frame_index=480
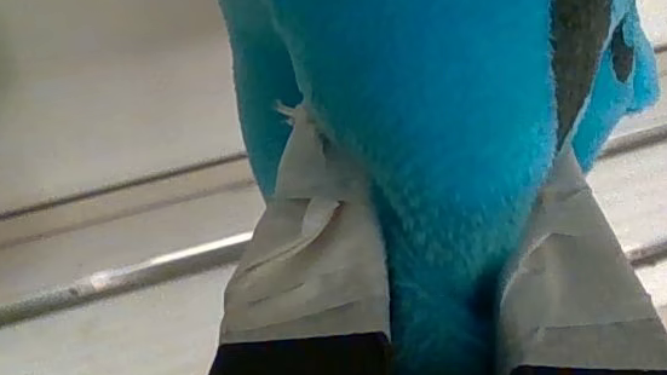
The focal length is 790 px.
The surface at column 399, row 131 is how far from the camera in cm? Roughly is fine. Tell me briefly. Somewhere near 10 centimeters.
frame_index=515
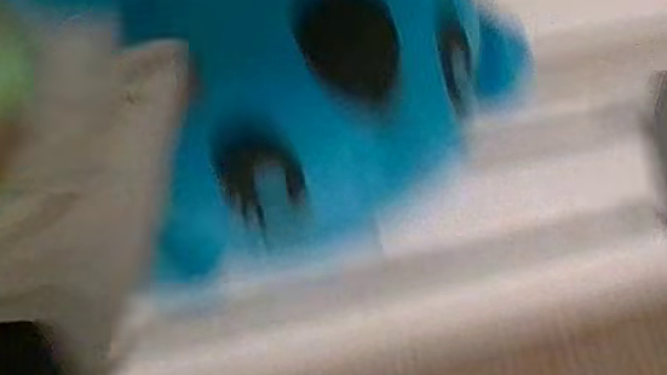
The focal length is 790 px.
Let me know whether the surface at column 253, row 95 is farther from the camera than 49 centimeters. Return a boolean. false
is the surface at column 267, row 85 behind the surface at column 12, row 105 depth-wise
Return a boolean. false
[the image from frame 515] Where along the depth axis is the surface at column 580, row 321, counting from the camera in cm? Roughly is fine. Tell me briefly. About 39 centimeters.
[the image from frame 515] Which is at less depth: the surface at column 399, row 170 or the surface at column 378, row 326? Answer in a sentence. It looks like the surface at column 399, row 170 is nearer.
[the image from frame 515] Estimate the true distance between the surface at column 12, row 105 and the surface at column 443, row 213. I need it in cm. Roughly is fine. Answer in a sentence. I get 16 centimeters.
